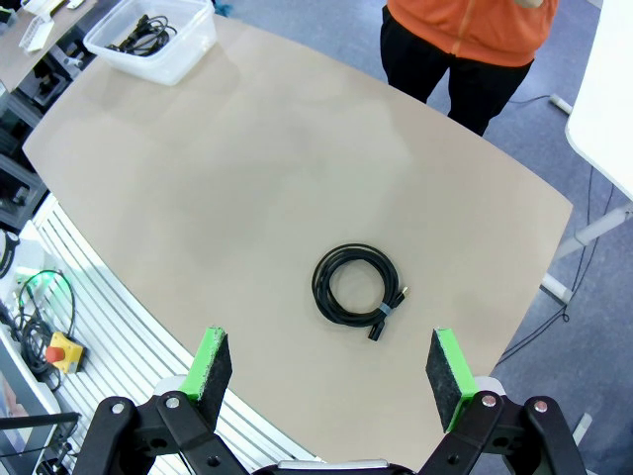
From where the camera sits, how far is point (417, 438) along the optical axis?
47.0 cm

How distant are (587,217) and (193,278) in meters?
1.725

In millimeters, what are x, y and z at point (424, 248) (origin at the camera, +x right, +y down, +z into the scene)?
(168, 6, 549)

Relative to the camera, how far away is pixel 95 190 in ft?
2.141

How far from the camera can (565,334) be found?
4.158 feet

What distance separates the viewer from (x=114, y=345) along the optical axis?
0.707m

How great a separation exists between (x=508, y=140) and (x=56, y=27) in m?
2.292

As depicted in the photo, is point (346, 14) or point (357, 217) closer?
point (357, 217)

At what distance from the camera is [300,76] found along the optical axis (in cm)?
66.8

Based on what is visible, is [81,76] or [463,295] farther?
[81,76]

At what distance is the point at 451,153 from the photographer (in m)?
0.588

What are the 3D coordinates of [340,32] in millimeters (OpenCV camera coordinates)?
(133, -1257, 1865)

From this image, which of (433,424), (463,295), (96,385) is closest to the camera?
(433,424)

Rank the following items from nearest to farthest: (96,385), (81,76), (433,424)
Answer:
(433,424) < (96,385) < (81,76)

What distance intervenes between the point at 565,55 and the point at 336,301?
2.264m

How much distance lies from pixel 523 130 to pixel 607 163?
3.760 ft

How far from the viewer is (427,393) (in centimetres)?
48.8

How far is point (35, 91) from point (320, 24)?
7.180ft

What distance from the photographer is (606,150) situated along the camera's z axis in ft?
1.870

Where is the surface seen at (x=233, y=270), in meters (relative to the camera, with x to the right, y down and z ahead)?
(-0.137, 0.041, 0.572)

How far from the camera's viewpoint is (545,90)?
1.589 metres

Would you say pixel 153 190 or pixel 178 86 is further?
pixel 178 86

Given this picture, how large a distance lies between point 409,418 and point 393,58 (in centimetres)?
81.8
